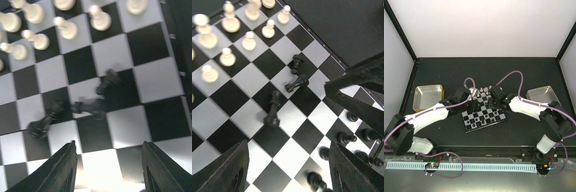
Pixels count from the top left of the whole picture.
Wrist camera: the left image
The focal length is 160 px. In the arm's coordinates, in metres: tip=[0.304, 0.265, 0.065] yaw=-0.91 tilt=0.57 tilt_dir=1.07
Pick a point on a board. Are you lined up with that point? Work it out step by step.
Board: pixel (158, 80)
Spot straight below the gripper: (120, 138)
Offset right in the picture ≈ 0.032 m
Offset up in the picture ≈ 0.047 m
Picture right, in the arm's axes = (cos(yaw), sin(yaw)) = (cos(-0.91), sin(-0.91)) = (0.614, -0.790)
Picture up, in the arm's axes = (-sin(yaw), cos(yaw)) = (0.790, 0.614)
Move = offset right × picture right + offset up × picture up = 0.032 × (0.614, -0.790) + 0.047 × (0.790, 0.614) = (0.057, 0.004) m
Goal = tip + move = (0.304, 0.265) + (0.057, 0.004) = (0.361, 0.269) m
Distance to move = √(0.057² + 0.004²) = 0.057 m
Lined up (within 0.02 m)? 0.057 ≥ 0.02, so no
